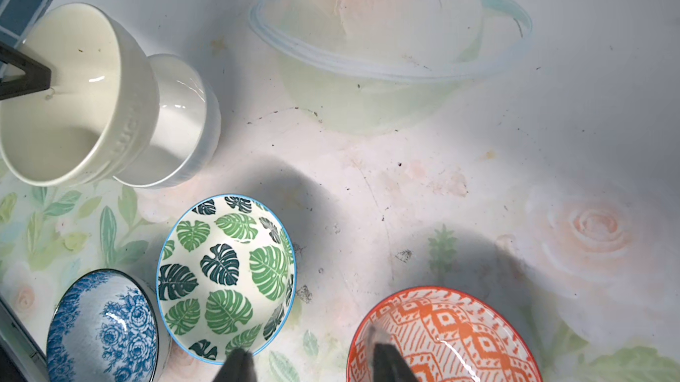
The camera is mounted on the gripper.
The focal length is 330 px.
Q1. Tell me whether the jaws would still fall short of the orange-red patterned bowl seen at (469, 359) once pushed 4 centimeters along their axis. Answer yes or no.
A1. Yes.

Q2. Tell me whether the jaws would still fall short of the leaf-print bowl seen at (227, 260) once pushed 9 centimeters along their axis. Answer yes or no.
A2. Yes.

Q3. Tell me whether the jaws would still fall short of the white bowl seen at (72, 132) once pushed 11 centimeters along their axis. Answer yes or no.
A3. Yes.

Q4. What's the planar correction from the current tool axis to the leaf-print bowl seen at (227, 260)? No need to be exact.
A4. 7 centimeters left, 12 centimeters down.

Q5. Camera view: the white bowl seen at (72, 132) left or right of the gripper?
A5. Left.

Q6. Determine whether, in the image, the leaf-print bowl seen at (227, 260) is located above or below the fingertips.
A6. Above.

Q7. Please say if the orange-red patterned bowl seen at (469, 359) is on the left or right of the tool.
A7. Right.

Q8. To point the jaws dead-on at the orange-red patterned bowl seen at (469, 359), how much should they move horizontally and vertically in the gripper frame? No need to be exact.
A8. 12 centimeters right, 14 centimeters down.

